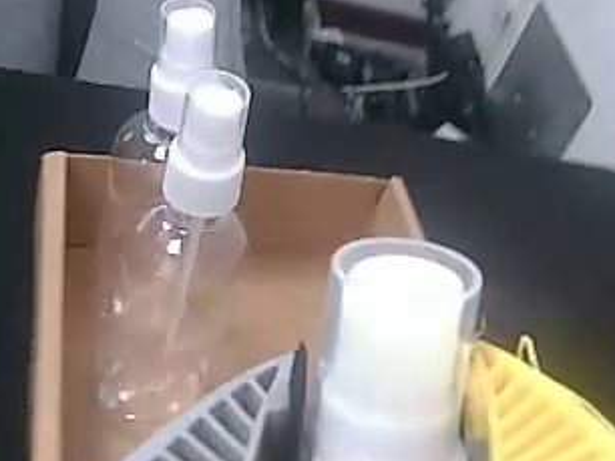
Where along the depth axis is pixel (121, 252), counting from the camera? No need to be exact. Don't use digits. Thirty-three centimetres.
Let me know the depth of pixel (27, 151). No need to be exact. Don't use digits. Forty-four centimetres.
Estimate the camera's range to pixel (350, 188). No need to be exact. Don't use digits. Forty-two centimetres.
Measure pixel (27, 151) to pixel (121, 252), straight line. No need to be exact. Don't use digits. Fourteen centimetres.
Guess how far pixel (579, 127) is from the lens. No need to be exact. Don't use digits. One hundred twenty-eight centimetres.
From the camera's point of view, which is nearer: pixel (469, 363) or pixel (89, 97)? Pixel (469, 363).
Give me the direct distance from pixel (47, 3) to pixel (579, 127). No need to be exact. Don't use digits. Eighty-six centimetres.
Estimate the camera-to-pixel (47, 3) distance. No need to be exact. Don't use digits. Sixty-two centimetres.
